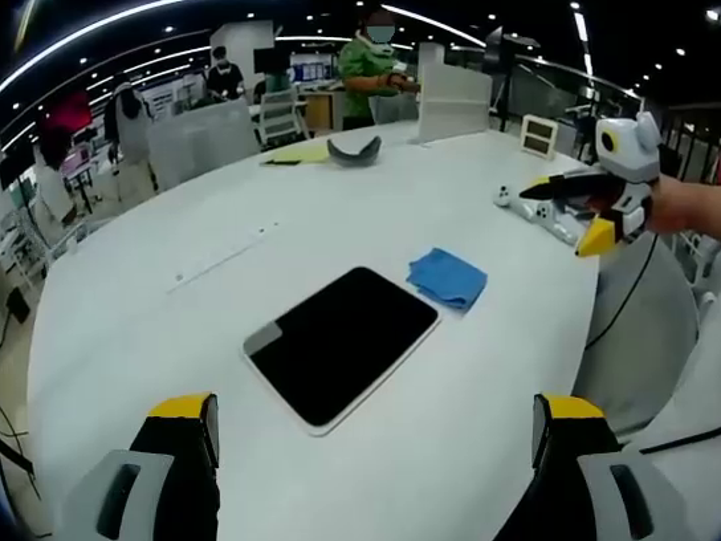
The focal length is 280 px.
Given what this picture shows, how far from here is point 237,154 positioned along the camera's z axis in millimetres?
1024

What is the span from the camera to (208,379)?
30.3 cm

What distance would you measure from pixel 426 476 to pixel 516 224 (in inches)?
22.19

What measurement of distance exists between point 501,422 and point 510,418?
0.045ft

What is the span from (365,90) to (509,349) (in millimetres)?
1485

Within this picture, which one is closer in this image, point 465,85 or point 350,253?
point 350,253

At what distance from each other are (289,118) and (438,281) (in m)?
3.108

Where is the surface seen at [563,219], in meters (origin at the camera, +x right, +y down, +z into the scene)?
(0.556, -0.143, 0.616)

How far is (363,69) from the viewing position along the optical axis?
1.288m

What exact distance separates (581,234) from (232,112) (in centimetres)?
130.1

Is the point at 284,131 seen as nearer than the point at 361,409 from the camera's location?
No

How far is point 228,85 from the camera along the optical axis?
9.681ft

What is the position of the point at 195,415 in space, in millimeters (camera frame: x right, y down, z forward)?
(-60, 52, 79)

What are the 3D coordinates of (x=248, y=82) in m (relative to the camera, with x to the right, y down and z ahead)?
(-1.621, -2.684, 3.144)

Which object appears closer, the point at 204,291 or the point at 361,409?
the point at 361,409

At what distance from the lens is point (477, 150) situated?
1064mm

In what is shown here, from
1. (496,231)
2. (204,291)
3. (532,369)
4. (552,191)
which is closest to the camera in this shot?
(552,191)

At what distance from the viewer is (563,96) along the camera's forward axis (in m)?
3.945

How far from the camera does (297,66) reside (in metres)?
4.722

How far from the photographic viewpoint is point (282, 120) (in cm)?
275.6

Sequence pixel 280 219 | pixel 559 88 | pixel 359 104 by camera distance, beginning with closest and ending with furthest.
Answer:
pixel 280 219
pixel 359 104
pixel 559 88

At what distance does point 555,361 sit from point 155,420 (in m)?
0.425

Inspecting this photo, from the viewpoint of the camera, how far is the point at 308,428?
260 millimetres
